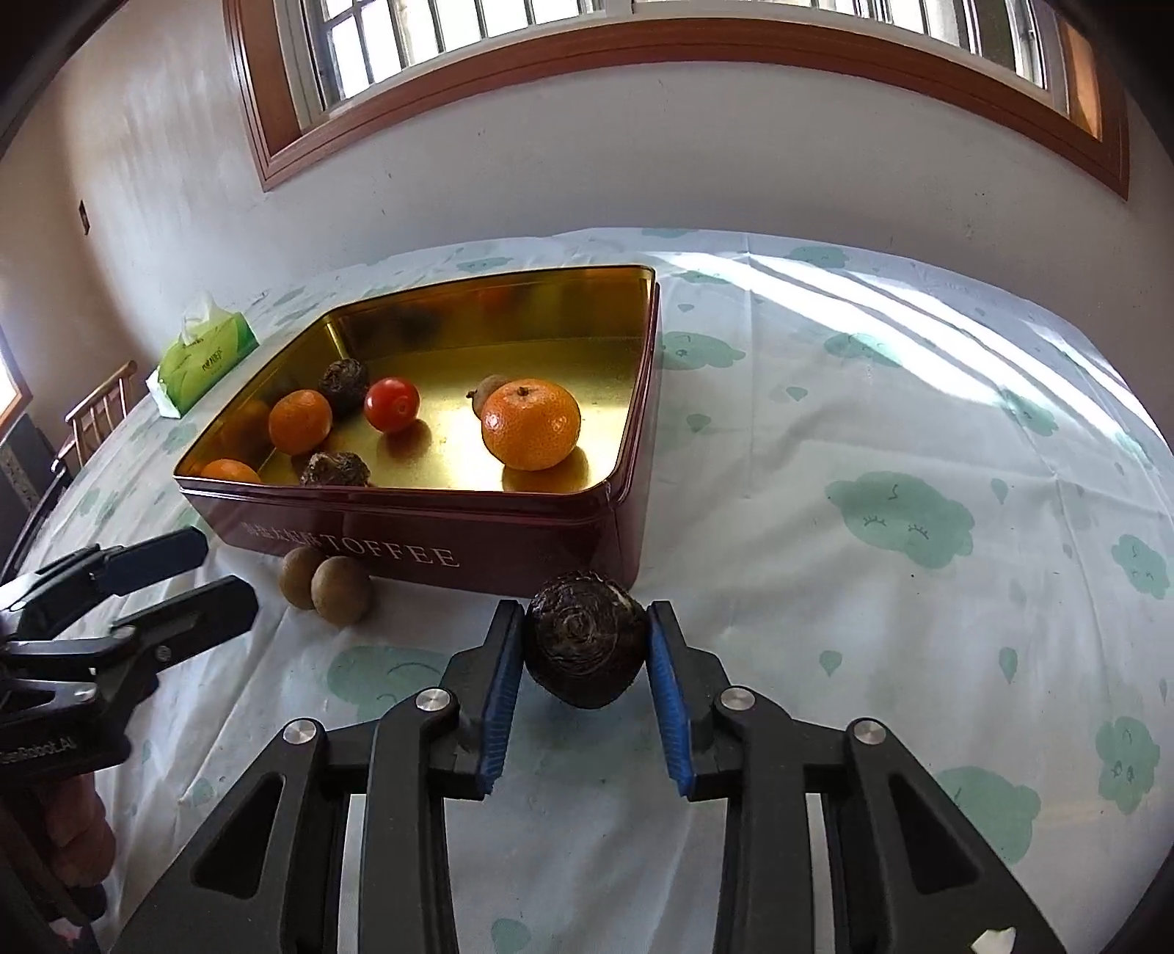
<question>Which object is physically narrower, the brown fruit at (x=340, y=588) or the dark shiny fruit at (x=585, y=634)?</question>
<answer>brown fruit</answer>
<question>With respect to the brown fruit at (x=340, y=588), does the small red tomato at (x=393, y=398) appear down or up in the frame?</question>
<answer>up</answer>
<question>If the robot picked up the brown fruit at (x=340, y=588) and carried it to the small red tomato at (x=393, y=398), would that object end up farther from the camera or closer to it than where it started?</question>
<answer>farther</answer>
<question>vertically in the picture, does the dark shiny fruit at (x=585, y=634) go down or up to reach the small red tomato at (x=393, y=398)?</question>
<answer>up</answer>
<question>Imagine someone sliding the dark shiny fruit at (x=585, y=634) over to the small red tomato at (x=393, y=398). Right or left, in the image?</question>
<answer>left</answer>
